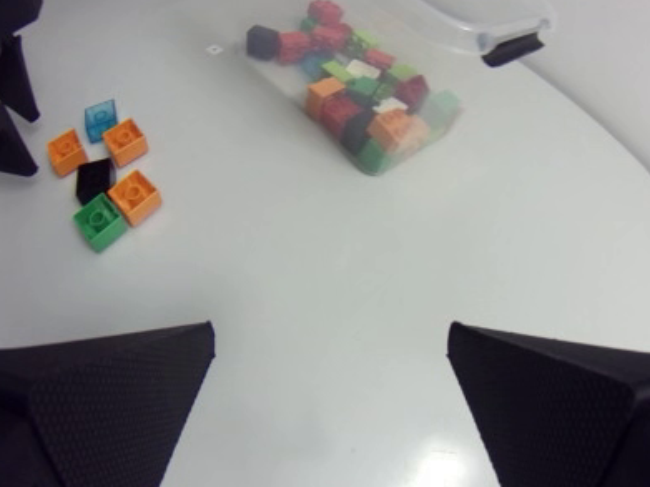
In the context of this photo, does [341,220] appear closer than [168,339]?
No

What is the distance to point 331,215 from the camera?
0.311 m

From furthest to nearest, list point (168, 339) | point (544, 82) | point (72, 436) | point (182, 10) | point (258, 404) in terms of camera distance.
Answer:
point (544, 82) → point (182, 10) → point (258, 404) → point (168, 339) → point (72, 436)

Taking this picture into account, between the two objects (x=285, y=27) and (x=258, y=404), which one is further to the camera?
(x=285, y=27)

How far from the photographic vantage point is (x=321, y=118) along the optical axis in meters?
0.342

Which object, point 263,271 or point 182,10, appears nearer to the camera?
point 263,271

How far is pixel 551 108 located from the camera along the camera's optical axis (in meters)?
0.467

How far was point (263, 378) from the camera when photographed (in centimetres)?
24.2

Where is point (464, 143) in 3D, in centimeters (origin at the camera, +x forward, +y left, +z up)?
(38.3, -15.2, 10.9)

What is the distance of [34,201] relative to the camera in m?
0.265

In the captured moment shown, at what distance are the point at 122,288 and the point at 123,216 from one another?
0.056 metres

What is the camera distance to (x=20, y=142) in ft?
0.670

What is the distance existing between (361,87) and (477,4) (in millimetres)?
160

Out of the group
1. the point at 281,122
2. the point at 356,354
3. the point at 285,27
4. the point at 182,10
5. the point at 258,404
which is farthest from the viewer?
the point at 182,10

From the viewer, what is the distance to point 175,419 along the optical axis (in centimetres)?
7.9

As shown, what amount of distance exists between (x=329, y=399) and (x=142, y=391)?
19.7 cm

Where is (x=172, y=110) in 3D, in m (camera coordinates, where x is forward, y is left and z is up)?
(0.336, 0.152, 0.130)

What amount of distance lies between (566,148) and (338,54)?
1.167 feet

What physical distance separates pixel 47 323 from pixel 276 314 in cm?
18.0

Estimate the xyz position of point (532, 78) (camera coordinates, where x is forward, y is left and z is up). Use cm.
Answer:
(49.8, -33.1, 26.3)

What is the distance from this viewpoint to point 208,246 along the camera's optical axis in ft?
0.915

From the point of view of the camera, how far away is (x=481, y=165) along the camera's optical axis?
373 millimetres

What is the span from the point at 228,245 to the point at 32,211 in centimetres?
18.9
